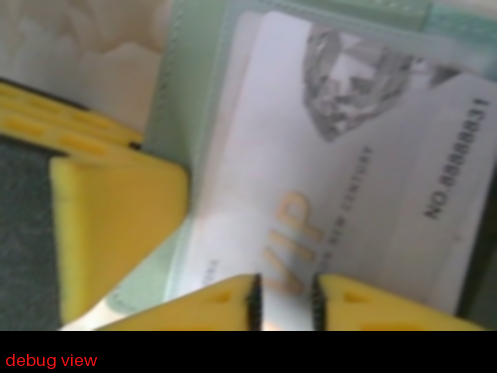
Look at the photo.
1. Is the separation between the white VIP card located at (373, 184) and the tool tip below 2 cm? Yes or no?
No
